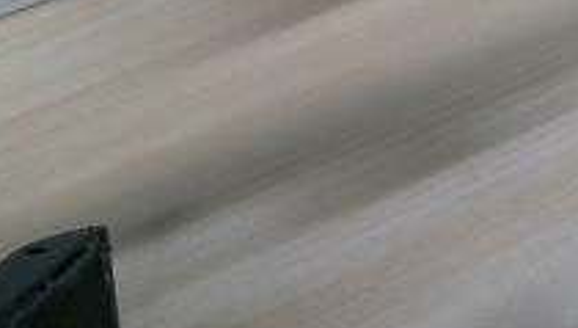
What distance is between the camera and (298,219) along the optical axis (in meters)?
0.12

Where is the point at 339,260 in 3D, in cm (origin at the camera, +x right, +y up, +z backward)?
(1.0, -1.9, -11.9)

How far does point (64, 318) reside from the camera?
7.8 cm

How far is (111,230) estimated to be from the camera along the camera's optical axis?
0.12 m

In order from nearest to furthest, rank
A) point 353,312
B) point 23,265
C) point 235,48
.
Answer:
point 23,265
point 353,312
point 235,48

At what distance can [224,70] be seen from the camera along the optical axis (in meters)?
0.13

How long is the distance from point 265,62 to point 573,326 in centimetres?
8.6

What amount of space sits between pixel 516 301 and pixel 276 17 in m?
0.08

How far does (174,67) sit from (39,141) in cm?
3.2

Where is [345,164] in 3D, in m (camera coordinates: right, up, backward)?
(0.012, 0.000, -0.126)

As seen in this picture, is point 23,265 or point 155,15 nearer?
point 23,265

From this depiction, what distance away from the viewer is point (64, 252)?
0.08 m

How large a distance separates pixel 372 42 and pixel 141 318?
7.6 centimetres

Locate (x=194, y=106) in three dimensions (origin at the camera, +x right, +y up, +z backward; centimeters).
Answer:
(-2.0, 1.2, -13.1)

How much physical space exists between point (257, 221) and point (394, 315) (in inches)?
1.32

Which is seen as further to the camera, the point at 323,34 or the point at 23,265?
the point at 323,34

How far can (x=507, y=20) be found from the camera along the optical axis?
0.14 metres

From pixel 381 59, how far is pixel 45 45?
7.3cm

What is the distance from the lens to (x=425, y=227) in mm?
121

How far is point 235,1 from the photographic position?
0.460 ft

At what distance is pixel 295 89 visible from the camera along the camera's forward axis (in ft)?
0.43

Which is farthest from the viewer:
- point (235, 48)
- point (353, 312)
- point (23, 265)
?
point (235, 48)

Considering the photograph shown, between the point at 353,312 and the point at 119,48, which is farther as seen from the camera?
the point at 119,48
